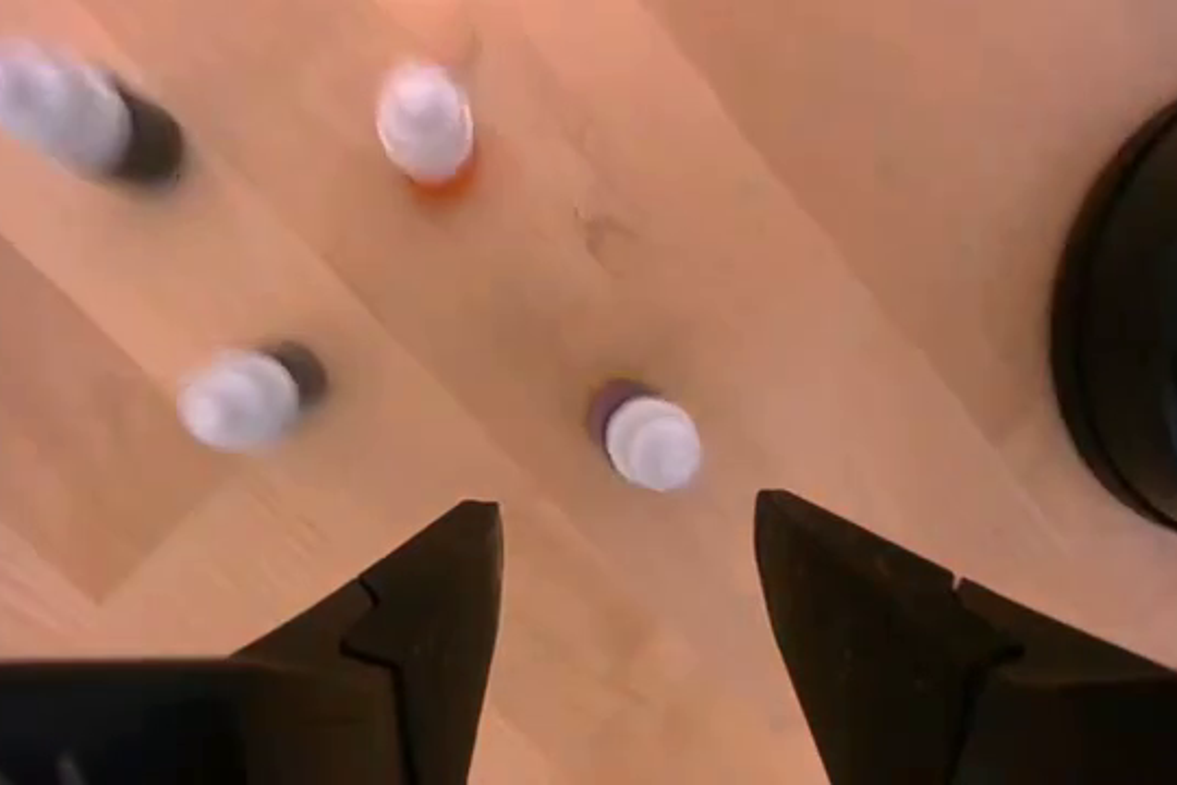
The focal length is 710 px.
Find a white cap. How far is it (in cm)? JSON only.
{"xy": [650, 432], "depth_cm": 14.4}
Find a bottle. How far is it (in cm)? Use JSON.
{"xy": [247, 395], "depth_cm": 13.2}
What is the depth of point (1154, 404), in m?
0.169
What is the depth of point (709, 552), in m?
0.181
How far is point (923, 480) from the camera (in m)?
0.187
